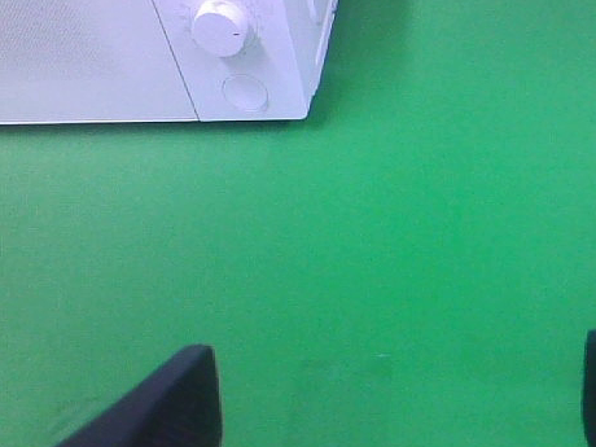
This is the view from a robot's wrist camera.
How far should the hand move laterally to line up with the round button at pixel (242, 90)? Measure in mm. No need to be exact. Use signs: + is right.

-108

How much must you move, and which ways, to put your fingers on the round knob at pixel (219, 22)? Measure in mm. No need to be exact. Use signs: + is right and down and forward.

(-111, -34, 365)

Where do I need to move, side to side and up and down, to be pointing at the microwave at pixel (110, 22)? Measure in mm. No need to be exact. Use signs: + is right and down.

(-194, -32)

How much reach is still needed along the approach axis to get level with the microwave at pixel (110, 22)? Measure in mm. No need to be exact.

391

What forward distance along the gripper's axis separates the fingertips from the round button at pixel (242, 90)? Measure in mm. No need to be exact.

409

